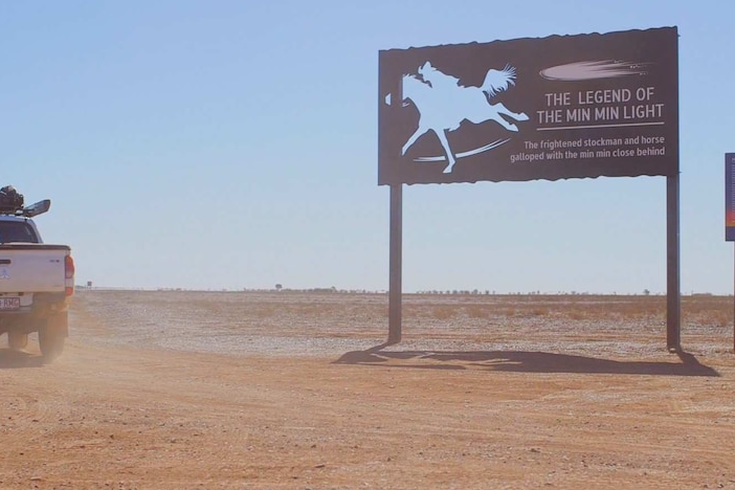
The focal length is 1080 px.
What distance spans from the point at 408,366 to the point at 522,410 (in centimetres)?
630

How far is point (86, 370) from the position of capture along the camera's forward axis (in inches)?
618

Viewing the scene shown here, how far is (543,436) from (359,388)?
4.44 m

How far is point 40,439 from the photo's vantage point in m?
9.06

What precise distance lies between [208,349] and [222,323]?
1236cm

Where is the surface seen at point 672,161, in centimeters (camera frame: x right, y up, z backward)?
(603, 165, -2136)

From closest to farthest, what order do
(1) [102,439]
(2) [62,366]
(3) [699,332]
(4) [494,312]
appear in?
(1) [102,439] → (2) [62,366] → (3) [699,332] → (4) [494,312]

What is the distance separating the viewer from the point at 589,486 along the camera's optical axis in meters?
7.29

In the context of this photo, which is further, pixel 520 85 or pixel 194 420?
pixel 520 85

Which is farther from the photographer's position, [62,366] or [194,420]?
[62,366]

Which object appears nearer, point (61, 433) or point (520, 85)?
point (61, 433)

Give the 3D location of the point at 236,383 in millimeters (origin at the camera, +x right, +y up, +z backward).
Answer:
(-1699, -1793, -13905)

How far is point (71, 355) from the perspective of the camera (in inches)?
733

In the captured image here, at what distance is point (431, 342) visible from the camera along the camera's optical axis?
24219mm

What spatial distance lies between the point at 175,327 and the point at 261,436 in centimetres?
2198

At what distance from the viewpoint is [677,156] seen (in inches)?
840

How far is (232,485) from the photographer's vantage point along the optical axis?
7.27m

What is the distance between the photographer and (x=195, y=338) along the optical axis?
996 inches

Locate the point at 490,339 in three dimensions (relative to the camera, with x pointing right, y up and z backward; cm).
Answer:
(298, -229, -2617)

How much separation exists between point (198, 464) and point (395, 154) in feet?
53.3

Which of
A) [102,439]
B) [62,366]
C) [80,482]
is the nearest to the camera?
[80,482]

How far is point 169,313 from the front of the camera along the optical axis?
4151 cm

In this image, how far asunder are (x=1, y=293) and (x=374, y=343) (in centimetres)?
970
